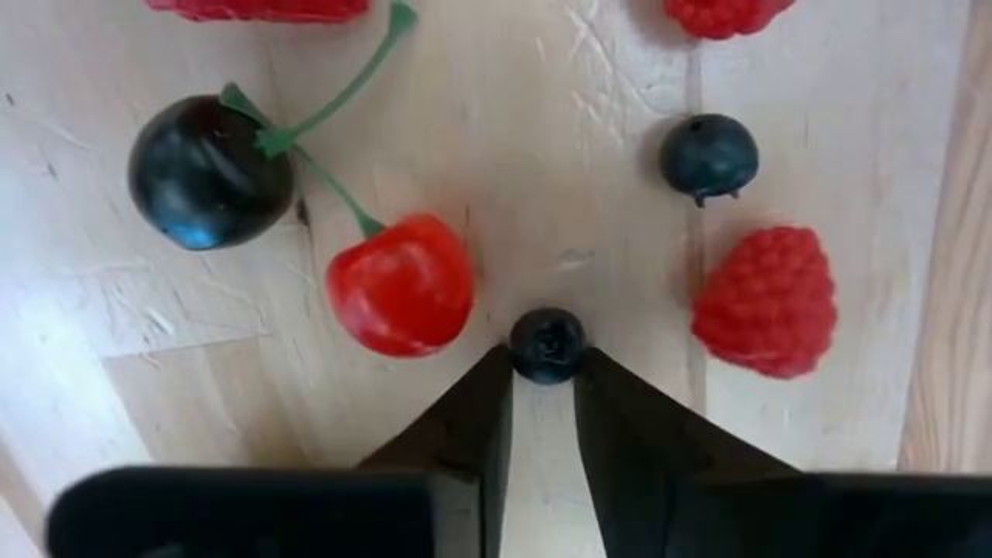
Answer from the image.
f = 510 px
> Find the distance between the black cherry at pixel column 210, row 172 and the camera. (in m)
About 0.07 meters.
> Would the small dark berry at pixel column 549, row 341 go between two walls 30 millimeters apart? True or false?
True.
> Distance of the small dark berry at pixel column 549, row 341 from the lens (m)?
About 0.10 meters.
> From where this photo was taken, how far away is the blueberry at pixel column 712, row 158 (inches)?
About 3 inches.
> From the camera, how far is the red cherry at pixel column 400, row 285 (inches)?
About 3 inches.
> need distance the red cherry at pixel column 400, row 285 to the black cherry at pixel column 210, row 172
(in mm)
About 32 millimeters.
